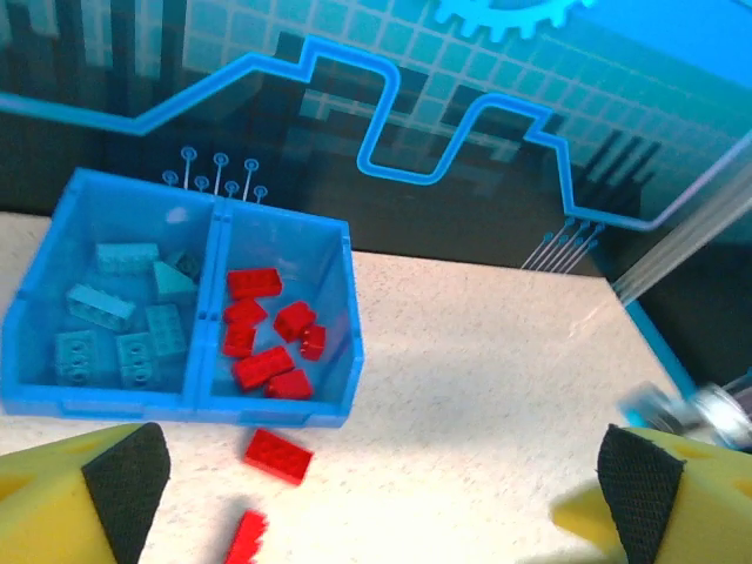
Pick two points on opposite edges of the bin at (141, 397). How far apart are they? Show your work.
Physical size ≈ 24.8 cm
Opposite edges: (178, 420), (189, 192)
Size in pixels = √((189 − 178)² + (420 − 192)²) = 228 px
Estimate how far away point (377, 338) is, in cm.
62.8
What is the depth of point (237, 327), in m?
0.534
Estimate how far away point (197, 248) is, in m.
0.566
